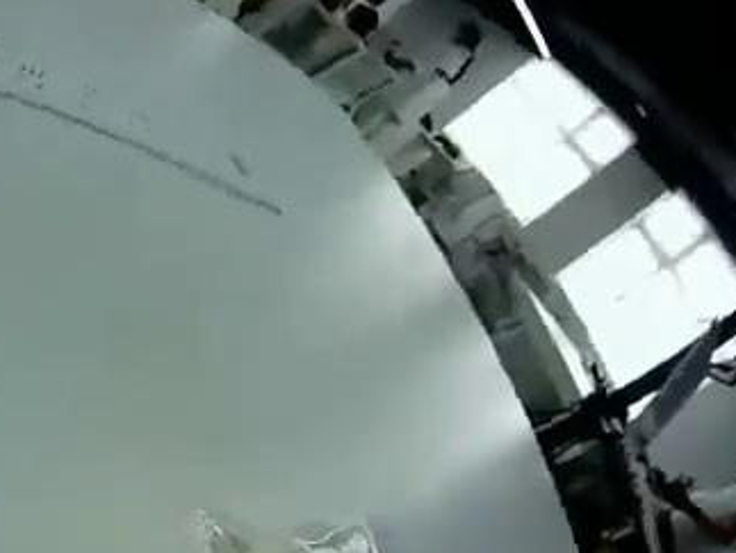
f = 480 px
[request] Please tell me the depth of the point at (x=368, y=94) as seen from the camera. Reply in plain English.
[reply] The camera is 3.17 m from the point at (x=368, y=94).
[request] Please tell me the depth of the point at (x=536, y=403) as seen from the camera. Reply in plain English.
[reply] The camera is 2.06 m from the point at (x=536, y=403).
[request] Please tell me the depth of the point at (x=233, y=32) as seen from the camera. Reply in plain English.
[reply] The camera is 0.76 m from the point at (x=233, y=32).
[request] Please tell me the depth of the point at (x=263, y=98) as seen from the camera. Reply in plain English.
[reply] The camera is 0.57 m from the point at (x=263, y=98).
